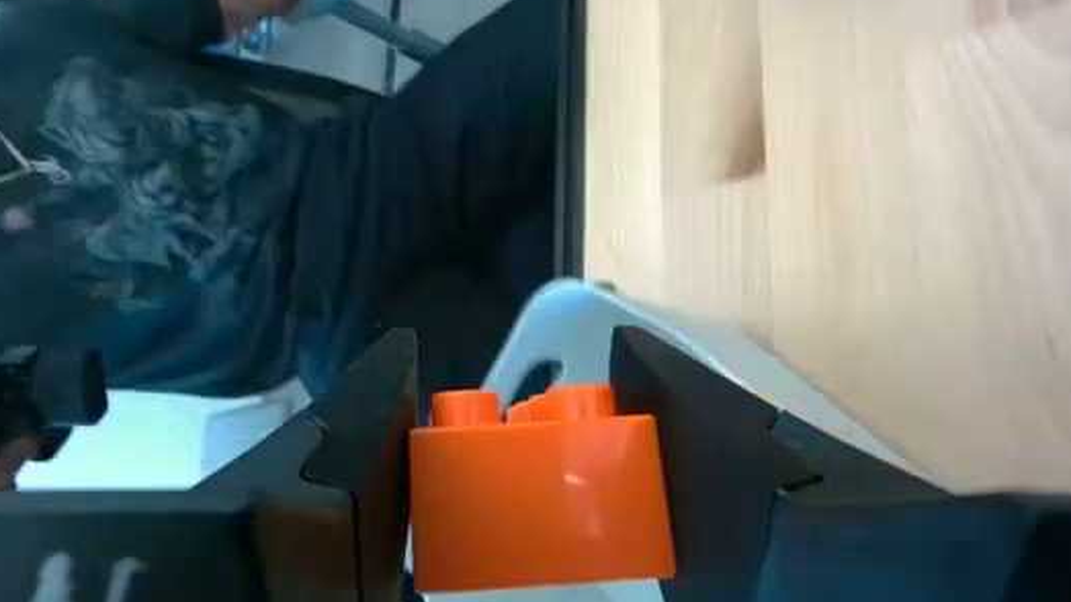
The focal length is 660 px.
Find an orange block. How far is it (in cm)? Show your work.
Pixel: (539, 512)
Opposite edges: (413, 493), (664, 481)
Span in pixels = √((664 - 413)² + (493 - 481)²) = 251 px
Real span ≈ 3.1 cm
Depth = focal length × real span / span in pixels = 660 × 3.1 / 251 = 8.2 cm
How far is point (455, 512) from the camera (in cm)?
7.9
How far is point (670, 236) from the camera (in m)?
0.28
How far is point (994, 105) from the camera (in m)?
0.19
